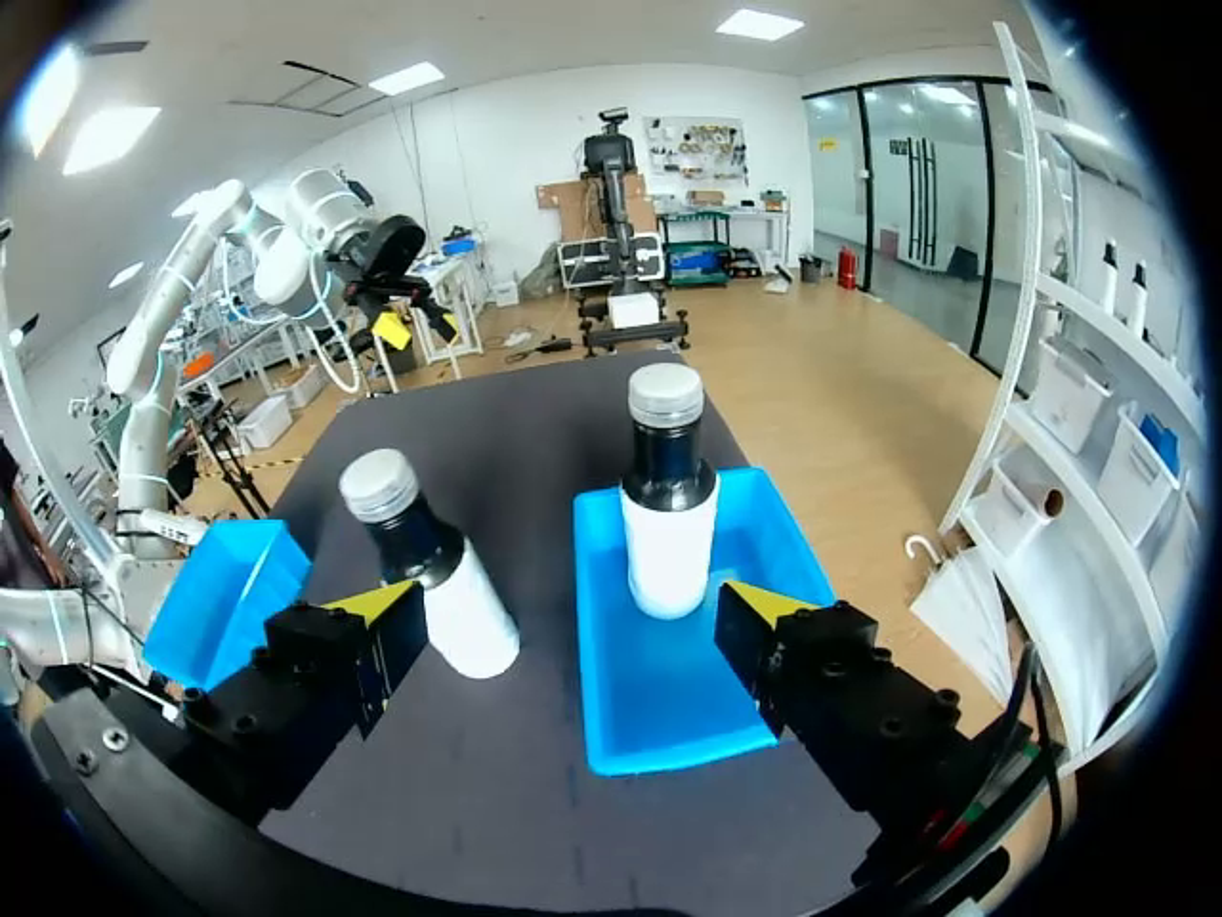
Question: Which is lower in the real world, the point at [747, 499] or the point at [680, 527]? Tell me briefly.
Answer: The point at [747, 499] is lower.

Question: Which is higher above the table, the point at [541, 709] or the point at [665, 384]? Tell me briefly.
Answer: The point at [665, 384] is higher.

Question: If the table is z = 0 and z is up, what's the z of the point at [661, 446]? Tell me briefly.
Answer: Its height is 17.2 cm.

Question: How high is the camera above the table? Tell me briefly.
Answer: The camera is at 30.2 cm.

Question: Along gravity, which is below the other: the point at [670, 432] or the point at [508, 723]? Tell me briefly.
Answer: It's the point at [508, 723].

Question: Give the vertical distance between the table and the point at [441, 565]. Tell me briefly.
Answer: Its height is 13.4 cm.

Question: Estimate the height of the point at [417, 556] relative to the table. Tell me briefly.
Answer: It's 14.6 cm up.

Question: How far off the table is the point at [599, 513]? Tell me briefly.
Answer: Its height is 5.3 cm.

